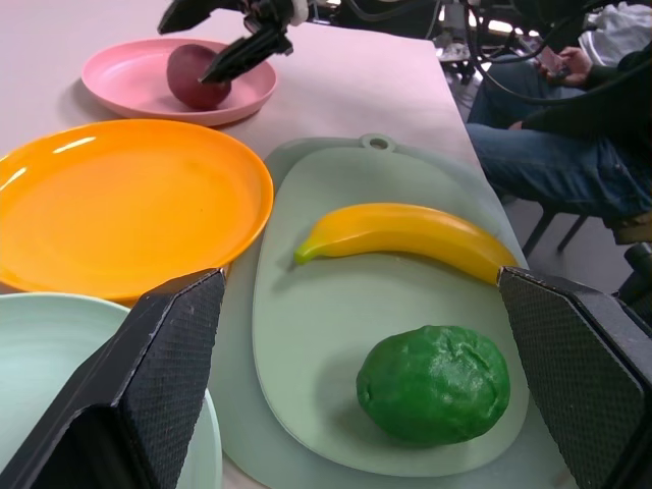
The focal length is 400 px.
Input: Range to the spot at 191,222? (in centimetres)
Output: Close to 28.4 cm.
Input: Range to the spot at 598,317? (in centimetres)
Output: Close to 6.9 cm.
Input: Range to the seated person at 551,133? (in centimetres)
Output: Close to 89.8 cm.
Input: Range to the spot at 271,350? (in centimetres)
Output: Close to 22.0 cm.
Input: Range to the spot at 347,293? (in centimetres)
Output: Close to 25.7 cm.
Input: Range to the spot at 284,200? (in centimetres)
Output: Close to 31.4 cm.
